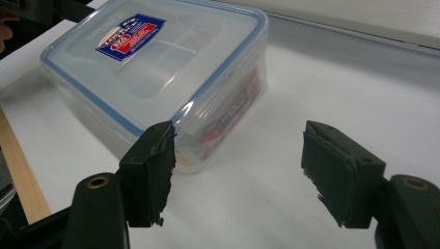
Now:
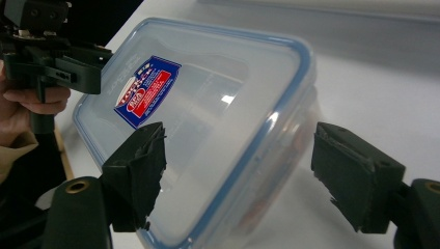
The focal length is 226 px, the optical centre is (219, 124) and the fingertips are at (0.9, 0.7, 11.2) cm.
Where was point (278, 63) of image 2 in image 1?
[241, 24]
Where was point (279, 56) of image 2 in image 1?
[243, 19]
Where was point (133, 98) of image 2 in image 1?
[117, 40]
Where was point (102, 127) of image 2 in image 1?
[80, 63]
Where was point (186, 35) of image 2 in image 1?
[169, 2]
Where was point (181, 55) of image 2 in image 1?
[164, 14]
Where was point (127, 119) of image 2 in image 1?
[111, 55]
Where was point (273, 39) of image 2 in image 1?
[239, 9]
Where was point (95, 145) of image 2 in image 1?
[70, 77]
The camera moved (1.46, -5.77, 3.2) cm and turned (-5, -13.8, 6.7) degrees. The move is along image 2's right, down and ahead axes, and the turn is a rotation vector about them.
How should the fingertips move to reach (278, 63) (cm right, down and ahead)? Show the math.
Same point in image 1: (241, 24)
Lens distortion: small
Without the rotation = (241, 24) rotated by (5, 13.8, -6.7) degrees = (286, -12)
Disparity in y = -12 - 63 = -75 px
Pixels from centre = -12 - 124 = -136 px
Depth = (focal length × move down - pixels from centre × move ahead) / disparity = (226 × (-5.77) - (-136) × 3.2) / (-75) = (-1304.02 - (-435.2)) / (-75) = -868.82 / (-75) = 11.6 cm
Right of the camera = (x - centre x) × depth / focal length = (278 - 219) × 11.6 / 226 = 3.0 cm
Down from the camera = (y - centre y) × depth / focal length = (63 - 124) × 11.6 / 226 = -3.1 cm
Offset = (right, down, depth) - fingertips = (3.0, -3.1, 11.6) - (0.9, 0.7, 11.2) = (2.1, -3.8, 0.4) cm
Would the fingertips close on that exact spot? no
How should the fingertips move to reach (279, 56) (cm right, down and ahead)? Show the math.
Same point in image 1: (243, 19)
Lens distortion: small
Without the rotation = (243, 19) rotated by (5, 13.8, -6.7) degrees = (288, -18)
Disparity in y = -18 - 56 = -74 px
Pixels from centre = -18 - 124 = -142 px
Depth = (focal length × move down - pixels from centre × move ahead) / disparity = (226 × (-5.77) - (-142) × 3.2) / (-74) = (-1304.02 - (-454.4)) / (-74) = -849.62 / (-74) = 11.5 cm
Right of the camera = (x - centre x) × depth / focal length = (279 - 219) × 11.5 / 226 = 3.1 cm
Down from the camera = (y - centre y) × depth / focal length = (56 - 124) × 11.5 / 226 = -3.5 cm
Offset = (right, down, depth) - fingertips = (3.1, -3.5, 11.5) - (0.9, 0.7, 11.2) = (2.2, -4.2, 0.3) cm
Would the fingertips close on that exact spot? no
